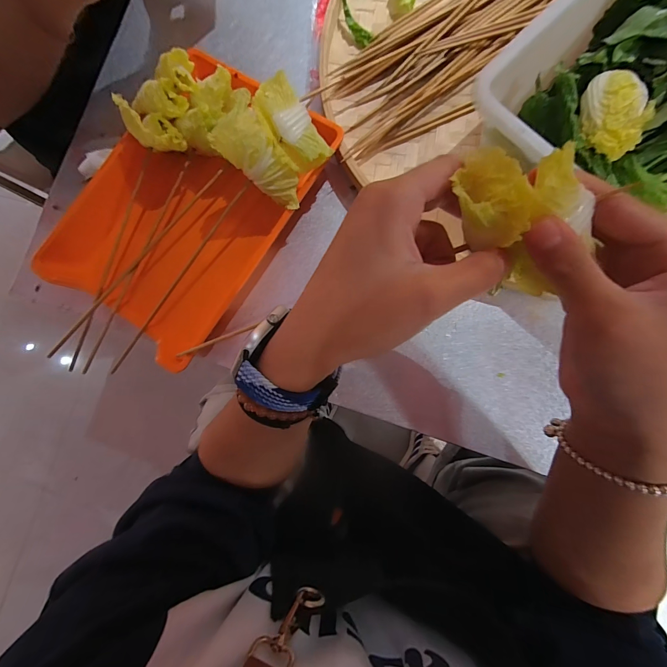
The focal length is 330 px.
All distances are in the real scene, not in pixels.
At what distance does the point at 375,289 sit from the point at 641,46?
0.34 meters

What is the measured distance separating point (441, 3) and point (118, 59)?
39.2 centimetres

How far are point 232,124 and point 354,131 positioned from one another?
152mm

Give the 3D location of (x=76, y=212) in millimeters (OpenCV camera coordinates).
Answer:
(-271, -127, 344)

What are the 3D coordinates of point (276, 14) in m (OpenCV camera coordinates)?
(-0.069, -0.383, 0.392)

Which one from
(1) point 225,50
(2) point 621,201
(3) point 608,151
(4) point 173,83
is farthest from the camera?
(1) point 225,50

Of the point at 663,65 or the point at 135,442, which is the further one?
the point at 135,442

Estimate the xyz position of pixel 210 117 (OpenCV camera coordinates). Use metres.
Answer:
(-0.118, -0.208, 0.315)

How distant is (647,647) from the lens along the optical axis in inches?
8.31

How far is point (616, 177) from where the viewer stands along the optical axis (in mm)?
274

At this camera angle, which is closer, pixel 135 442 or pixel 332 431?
pixel 332 431

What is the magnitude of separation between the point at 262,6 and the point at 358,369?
0.45m

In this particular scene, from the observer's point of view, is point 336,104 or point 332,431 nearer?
point 336,104

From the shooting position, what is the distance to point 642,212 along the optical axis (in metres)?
0.14

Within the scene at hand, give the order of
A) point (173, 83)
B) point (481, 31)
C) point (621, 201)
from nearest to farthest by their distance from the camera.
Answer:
point (621, 201) < point (173, 83) < point (481, 31)

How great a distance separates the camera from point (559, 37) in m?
0.28

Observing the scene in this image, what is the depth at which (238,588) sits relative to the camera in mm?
218

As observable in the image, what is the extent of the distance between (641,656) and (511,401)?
0.17 m

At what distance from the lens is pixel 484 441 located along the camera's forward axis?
31.1 centimetres

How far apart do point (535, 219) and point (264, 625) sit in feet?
0.87

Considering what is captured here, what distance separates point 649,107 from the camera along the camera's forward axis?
256mm

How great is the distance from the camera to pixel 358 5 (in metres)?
0.38

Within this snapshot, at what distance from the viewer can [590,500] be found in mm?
205
